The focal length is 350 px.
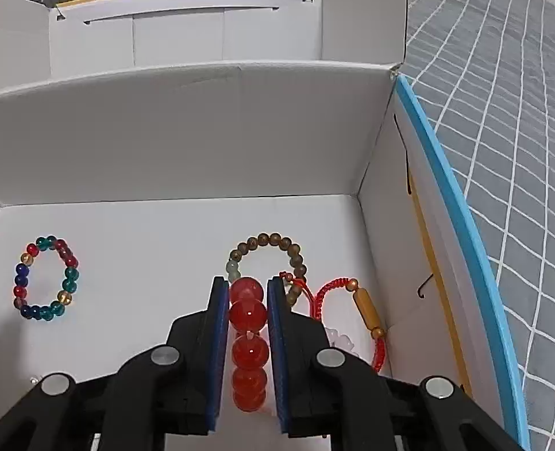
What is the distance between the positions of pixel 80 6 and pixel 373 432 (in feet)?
1.577

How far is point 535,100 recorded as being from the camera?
424mm

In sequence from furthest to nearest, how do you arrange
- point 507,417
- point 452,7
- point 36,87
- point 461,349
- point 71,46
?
point 452,7, point 71,46, point 36,87, point 461,349, point 507,417

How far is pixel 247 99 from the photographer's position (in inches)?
7.74

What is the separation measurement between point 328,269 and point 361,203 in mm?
64

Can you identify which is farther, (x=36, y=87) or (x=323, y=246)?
(x=323, y=246)

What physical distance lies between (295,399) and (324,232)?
197 millimetres

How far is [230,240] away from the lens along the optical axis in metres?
0.254

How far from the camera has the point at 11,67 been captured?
26.3 centimetres

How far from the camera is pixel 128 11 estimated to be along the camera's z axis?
335mm

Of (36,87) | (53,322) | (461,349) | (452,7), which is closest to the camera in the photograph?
(461,349)

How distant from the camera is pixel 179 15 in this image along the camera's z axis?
1.147 feet

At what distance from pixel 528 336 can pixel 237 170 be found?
0.263m

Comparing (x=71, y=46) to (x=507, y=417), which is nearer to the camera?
(x=507, y=417)

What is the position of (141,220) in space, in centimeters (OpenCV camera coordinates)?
(-10.4, -0.3, 25.8)

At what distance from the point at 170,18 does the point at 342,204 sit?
293mm

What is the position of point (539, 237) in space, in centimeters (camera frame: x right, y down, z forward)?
(25.2, 1.6, 27.2)

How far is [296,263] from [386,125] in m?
0.110

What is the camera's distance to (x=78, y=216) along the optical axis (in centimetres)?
25.6

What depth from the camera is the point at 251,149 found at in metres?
0.232

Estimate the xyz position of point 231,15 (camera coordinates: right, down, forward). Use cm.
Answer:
(-5.1, -24.3, 35.7)

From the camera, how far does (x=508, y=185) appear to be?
30.6 cm

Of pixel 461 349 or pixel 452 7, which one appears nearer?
pixel 461 349
